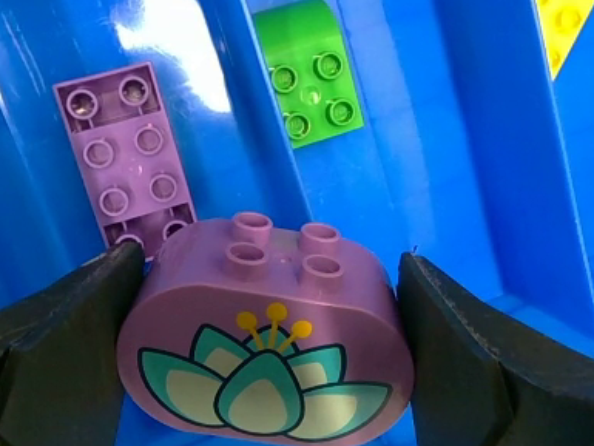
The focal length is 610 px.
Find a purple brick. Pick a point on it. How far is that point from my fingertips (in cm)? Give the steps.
Where the fingertips would meet: at (268, 264), depth ~ 14.9 cm
Purple brick: at (264, 334), depth ~ 11.5 cm
Forward = object depth - fingertip depth = 11.5 - 14.9 = -3.4 cm
Right of the fingertips ~ 0.1 cm
Down from the fingertips ~ 0.9 cm
Distance = sqrt(forward**2 + right**2 + down**2) = sqrt((-3.4)**2 + 0.1**2 + 0.9**2) = 3.5 cm
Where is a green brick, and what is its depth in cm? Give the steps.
Position in the image: (301, 40)
Edges: (291, 5), (329, 137)
Span in pixels = sqrt((329 - 291)**2 + (137 - 5)**2) = 137 px
Real span ~ 4.6 cm
Distance from the camera = focal length * real span / span in pixels = 610 * 4.6 / 137 = 20.5 cm
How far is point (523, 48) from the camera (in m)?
0.186
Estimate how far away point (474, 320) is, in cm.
9.8
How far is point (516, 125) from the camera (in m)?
0.204
